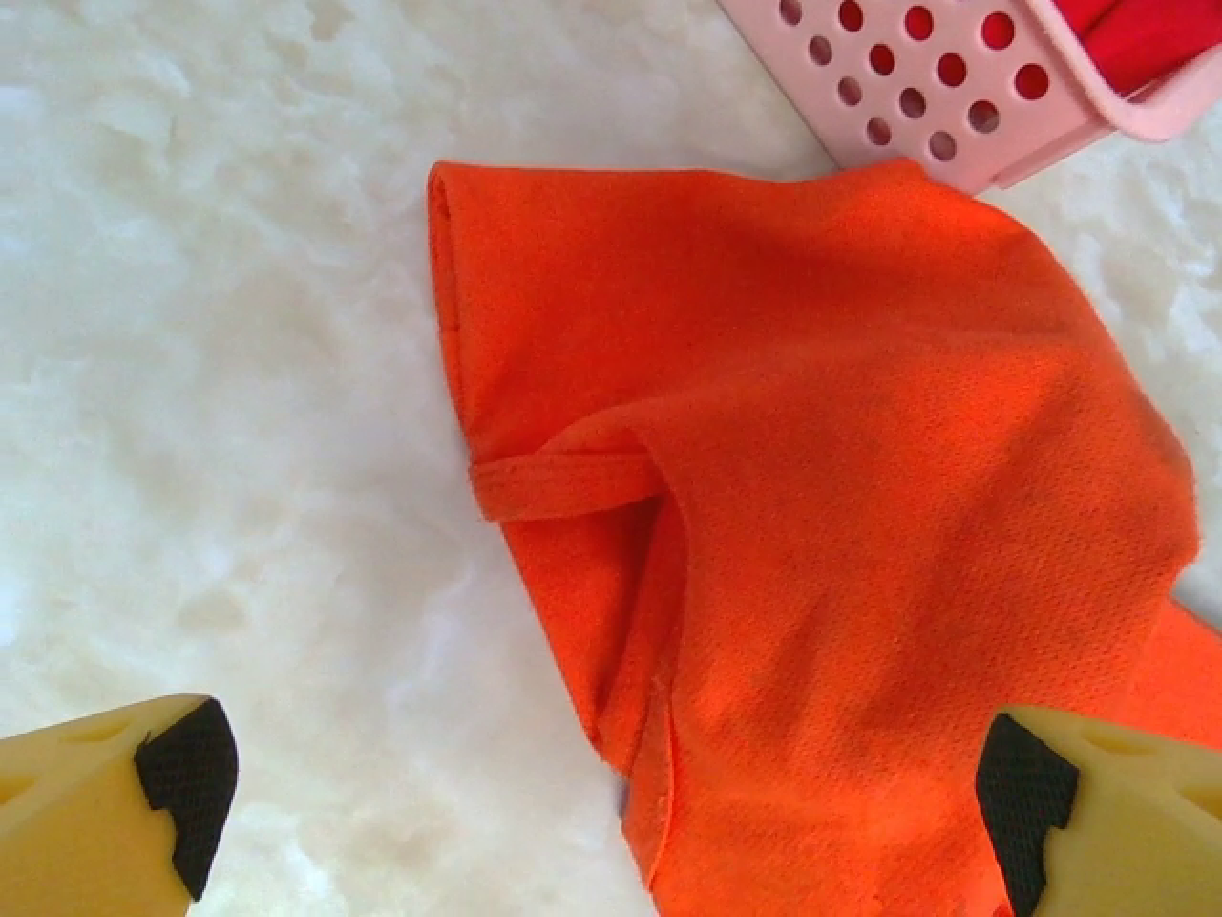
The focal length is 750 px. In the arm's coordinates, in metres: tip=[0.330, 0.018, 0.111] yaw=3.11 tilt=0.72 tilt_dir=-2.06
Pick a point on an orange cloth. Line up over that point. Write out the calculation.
Orange cloth: pixel (829, 476)
Where the gripper would land: (460, 669)
Offset right in the image ≈ 0.063 m
Offset up in the image ≈ 0.042 m
Image right, in the arm's axes = (cos(yaw), sin(yaw)) = (cos(3.11), sin(3.11)) = (-1.000, 0.032)
Image up, in the arm's axes = (-sin(yaw), cos(yaw)) = (-0.032, -1.000)
Move = offset right × image right + offset up × image up = 0.063 × (-1.000, 0.032) + 0.042 × (-0.032, -1.000) = (-0.064, -0.040) m
Goal = tip + move = (0.330, 0.018) + (-0.064, -0.040) = (0.266, -0.022) m
Length of the move = √((-0.064)² + (-0.040)²) = 0.075 m
Already lined up (within 0.02 m)? 0.075 ≥ 0.02, so no
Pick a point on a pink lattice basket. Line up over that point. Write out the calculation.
Pink lattice basket: pixel (990, 104)
Where the gripper would land: (460, 669)
Offset right in the image ≈ 0.122 m
Offset up in the image ≈ 0.146 m
Image right, in the arm's axes = (cos(yaw), sin(yaw)) = (cos(3.11), sin(3.11)) = (-1.000, 0.032)
Image up, in the arm's axes = (-sin(yaw), cos(yaw)) = (-0.032, -1.000)
Move = offset right × image right + offset up × image up = 0.122 × (-1.000, 0.032) + 0.146 × (-0.032, -1.000) = (-0.127, -0.142) m
Goal = tip + move = (0.330, 0.018) + (-0.127, -0.142) = (0.203, -0.124) m
Length of the move = √((-0.127)² + (-0.142)²) = 0.191 m
Already lined up (within 0.02 m)? 0.191 ≥ 0.02, so no
